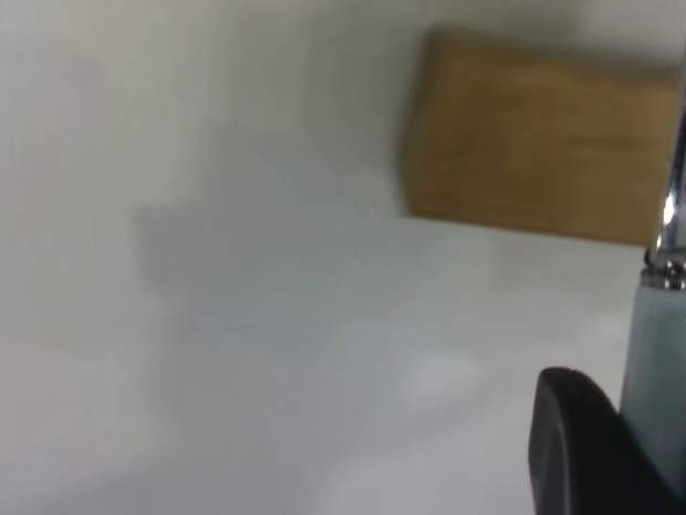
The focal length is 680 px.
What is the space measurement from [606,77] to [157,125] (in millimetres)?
121

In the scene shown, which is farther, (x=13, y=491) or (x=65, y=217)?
(x=13, y=491)

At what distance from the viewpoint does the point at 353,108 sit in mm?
183

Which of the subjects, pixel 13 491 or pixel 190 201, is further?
pixel 13 491

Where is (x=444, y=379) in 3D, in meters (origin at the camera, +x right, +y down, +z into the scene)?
(0.033, 0.040, 0.219)

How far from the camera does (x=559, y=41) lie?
180 millimetres

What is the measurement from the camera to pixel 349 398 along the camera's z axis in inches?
8.68

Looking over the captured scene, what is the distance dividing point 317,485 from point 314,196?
10.4 cm

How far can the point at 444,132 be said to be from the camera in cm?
18.8

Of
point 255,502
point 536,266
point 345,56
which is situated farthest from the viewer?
point 255,502

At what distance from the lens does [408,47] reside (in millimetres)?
179

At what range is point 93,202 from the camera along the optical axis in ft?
0.627

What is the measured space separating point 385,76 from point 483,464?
13.5 cm

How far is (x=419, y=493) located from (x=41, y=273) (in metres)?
0.142

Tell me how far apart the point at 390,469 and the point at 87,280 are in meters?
0.116

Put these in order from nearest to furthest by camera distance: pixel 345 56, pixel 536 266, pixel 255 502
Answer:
pixel 345 56 < pixel 536 266 < pixel 255 502

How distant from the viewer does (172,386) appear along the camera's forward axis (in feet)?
0.709

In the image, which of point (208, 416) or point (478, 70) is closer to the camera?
point (478, 70)

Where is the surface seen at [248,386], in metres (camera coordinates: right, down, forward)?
(-0.030, 0.041, 0.217)

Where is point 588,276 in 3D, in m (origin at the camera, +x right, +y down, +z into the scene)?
(0.074, 0.006, 0.206)

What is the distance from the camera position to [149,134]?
0.184 metres

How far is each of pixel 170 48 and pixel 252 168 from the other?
3.7cm

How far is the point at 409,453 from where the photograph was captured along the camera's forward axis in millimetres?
230
